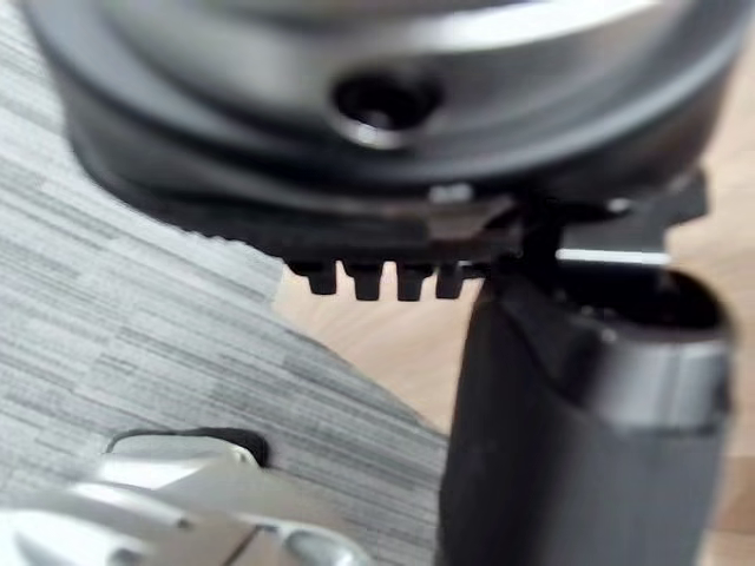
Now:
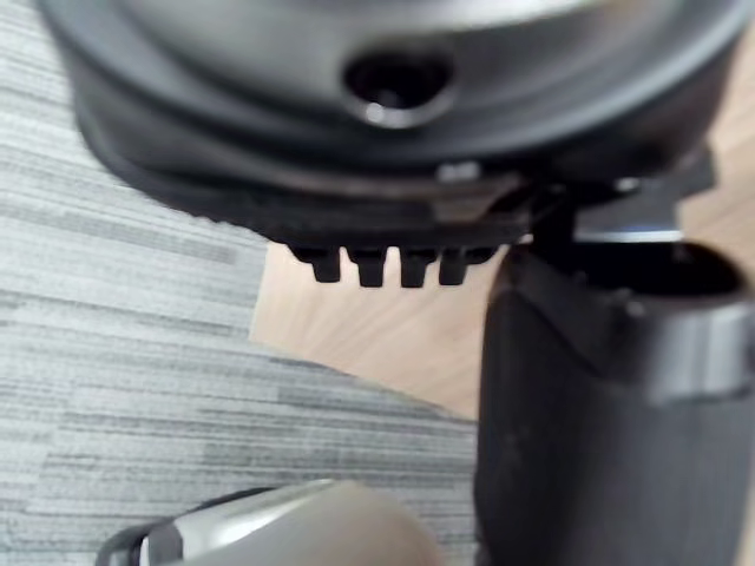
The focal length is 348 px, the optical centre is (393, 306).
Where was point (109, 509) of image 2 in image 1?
[131, 409]
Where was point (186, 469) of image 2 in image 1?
[196, 397]
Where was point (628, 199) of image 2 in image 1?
moved
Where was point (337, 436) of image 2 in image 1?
[322, 411]
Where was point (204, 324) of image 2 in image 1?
[243, 288]
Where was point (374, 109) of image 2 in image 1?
moved
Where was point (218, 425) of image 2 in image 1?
[230, 370]
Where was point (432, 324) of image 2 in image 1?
[404, 331]
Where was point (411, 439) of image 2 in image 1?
[385, 434]
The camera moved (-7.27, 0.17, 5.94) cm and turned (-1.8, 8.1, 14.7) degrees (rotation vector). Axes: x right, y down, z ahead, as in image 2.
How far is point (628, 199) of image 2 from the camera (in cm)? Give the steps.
In image 1: it moved, so can't triangulate
Depth ≈ 4.6 cm
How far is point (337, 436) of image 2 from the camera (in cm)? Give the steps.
In image 1: (322, 411)
Lens distortion: small
Without the rotation = (322, 411) rotated by (1.8, -8.1, -14.7) degrees = (299, 424)
Disparity in x = 299 − 337 = -38 px
Pixels from centre = 299 − 393 = -94 px
Depth = (focal length × move right − pixels from centre × move ahead) / disparity = (348 × (-7.27) − (-94) × 5.94) / (-38) = (-2529.96 − (-558.36)) / (-38) = -1971.6 / (-38) = 51.9 cm
